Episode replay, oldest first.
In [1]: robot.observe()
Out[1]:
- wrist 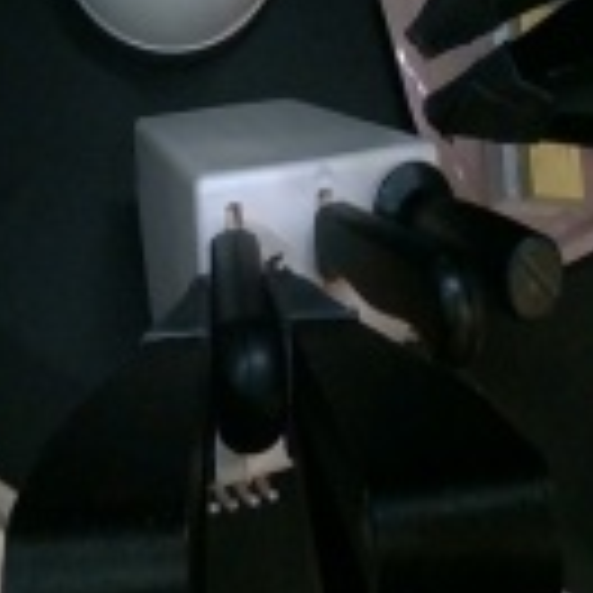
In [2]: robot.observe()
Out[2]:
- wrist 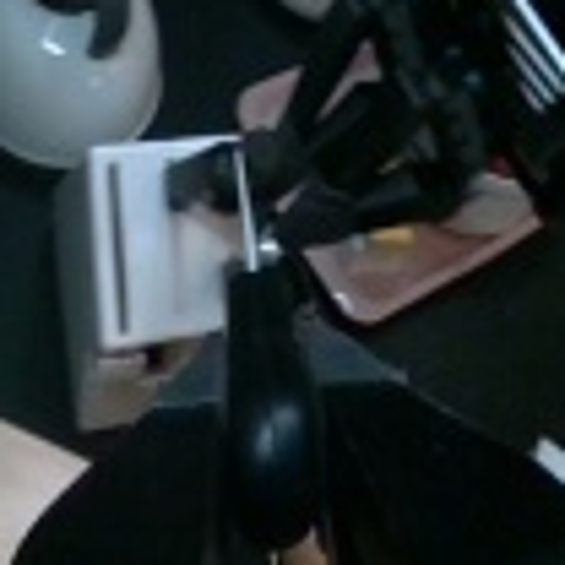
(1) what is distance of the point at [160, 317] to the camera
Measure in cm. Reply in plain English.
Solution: That's 35.2 centimetres.
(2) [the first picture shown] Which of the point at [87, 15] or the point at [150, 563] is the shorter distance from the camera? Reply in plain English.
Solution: The point at [150, 563] is closest.
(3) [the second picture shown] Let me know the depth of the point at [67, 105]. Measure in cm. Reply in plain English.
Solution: It's 48.1 centimetres away.
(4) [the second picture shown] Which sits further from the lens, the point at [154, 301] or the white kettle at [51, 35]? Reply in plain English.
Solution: The white kettle at [51, 35] is more distant.
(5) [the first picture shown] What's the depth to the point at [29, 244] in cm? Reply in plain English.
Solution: Roughly 33.6 centimetres.
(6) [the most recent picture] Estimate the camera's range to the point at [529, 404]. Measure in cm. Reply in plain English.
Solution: Somewhere near 51.0 centimetres.
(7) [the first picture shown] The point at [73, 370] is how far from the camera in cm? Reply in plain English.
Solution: 33.0 centimetres from the camera.
